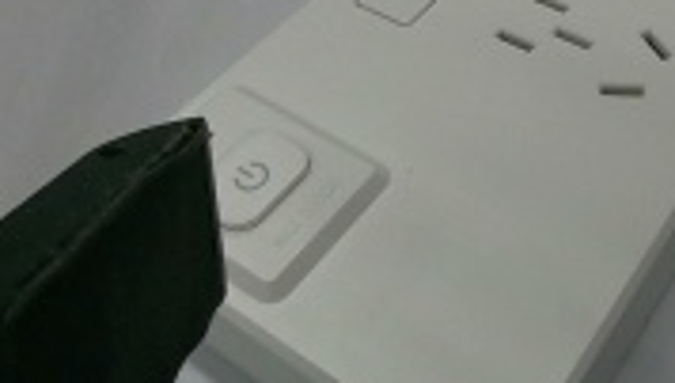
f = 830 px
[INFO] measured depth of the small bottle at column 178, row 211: No small bottle in this image.
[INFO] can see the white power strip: Yes.
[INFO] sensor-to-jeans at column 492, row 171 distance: Can't see any jeans.
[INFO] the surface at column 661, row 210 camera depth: 13 cm.
